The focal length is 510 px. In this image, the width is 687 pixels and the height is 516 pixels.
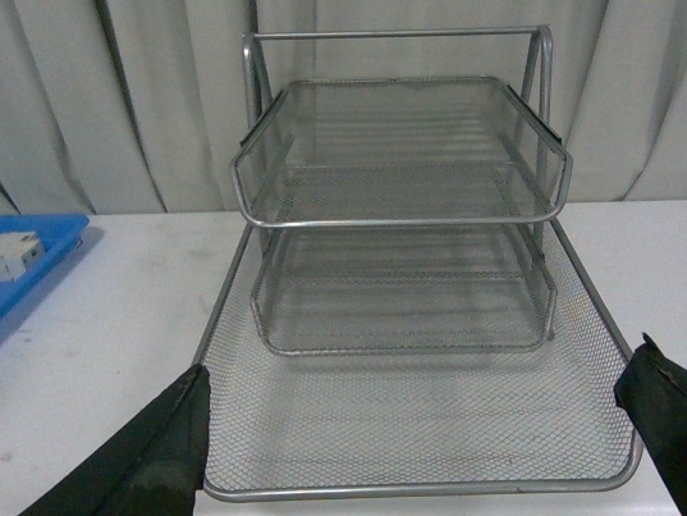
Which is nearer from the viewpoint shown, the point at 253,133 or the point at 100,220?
the point at 253,133

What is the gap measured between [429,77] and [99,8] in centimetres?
39.6

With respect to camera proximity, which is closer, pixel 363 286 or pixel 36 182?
pixel 363 286

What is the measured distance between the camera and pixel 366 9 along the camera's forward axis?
0.577 m

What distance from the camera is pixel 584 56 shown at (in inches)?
23.58

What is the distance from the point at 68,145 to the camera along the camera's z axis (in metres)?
0.664

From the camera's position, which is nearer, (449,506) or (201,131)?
(449,506)

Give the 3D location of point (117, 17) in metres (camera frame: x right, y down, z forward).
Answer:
(-0.258, -0.274, 0.578)

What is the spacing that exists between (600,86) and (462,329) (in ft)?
1.190

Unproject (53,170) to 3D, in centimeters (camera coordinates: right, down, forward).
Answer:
(-39.2, -11.8, 69.1)

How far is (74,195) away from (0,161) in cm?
9.9

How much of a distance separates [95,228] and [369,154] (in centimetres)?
38.1

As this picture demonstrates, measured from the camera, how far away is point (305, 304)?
0.542 m

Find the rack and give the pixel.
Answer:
(394,219)

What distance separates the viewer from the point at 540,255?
43.2cm

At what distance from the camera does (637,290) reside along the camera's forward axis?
547 mm

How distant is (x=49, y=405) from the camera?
0.448 meters

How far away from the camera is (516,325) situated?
1.643ft
